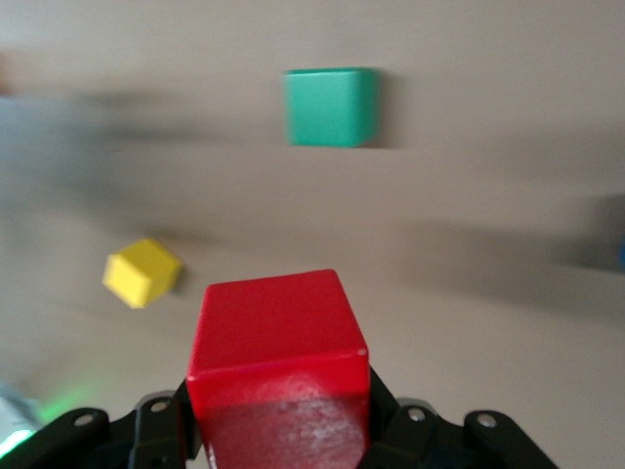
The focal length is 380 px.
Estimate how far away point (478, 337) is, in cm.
32.0
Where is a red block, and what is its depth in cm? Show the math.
Pixel: (278, 373)
Opposite edges: (188, 369), (368, 369)
Size in the image = 368 - 188 = 180 px
Physical size ≈ 5.2 cm
Depth = focal length · physical size / size in the image = 380 · 5.2 / 180 = 11.0 cm
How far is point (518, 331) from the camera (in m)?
0.304
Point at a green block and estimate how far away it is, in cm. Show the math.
Pixel: (330, 102)
Opposite edges: (331, 68), (331, 146)
Size in the image = 146 - 68 = 78 px
Physical size ≈ 4.9 cm
Depth = focal length · physical size / size in the image = 380 · 4.9 / 78 = 23.9 cm
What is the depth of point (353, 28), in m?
0.272
